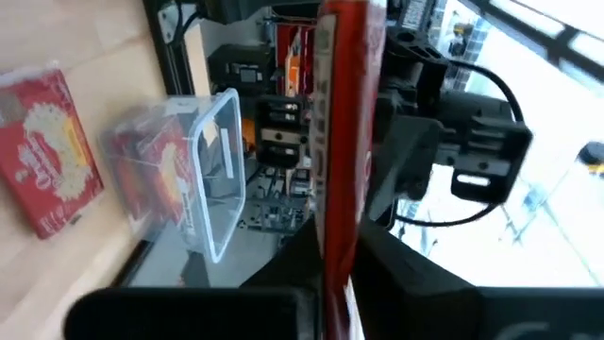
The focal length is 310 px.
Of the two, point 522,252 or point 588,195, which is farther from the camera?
point 522,252

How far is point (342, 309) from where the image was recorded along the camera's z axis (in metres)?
0.07

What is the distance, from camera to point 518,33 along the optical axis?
6.605ft

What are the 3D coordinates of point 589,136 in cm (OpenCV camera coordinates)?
(229.9, -28.3, 241.8)

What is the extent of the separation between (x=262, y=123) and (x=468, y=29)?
444.7 centimetres

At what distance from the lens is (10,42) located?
0.938 ft

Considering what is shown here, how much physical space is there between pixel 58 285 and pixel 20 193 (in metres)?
0.14

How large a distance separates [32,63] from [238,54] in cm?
270.0

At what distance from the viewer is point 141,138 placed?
393 millimetres

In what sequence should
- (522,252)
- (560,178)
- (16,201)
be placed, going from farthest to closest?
(522,252) > (560,178) > (16,201)

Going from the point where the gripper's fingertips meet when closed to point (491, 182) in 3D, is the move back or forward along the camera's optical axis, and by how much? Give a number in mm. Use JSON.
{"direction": "forward", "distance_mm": 92}

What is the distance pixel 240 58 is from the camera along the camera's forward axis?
2766 mm

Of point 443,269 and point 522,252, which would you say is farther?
point 522,252

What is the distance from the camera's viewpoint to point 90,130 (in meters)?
0.39

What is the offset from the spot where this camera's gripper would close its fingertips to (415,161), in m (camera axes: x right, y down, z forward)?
(0.058, -0.024, 0.077)

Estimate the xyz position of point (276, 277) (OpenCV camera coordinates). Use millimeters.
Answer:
(-5, 21, 61)

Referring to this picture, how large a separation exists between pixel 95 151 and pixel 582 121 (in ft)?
10.95

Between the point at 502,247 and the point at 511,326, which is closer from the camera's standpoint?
the point at 511,326

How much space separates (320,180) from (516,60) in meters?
4.12

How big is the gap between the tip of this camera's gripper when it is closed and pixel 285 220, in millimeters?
4340

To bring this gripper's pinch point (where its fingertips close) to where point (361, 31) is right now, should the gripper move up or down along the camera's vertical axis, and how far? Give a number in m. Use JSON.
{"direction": "up", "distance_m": 0.045}

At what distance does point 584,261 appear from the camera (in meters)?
2.46

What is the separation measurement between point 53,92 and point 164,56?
22.7 cm

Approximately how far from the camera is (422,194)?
198 mm

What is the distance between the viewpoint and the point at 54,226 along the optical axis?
1.097 feet

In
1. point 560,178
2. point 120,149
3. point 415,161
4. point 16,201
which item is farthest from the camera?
point 560,178

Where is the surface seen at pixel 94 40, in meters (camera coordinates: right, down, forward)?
(-0.264, -0.167, 0.381)
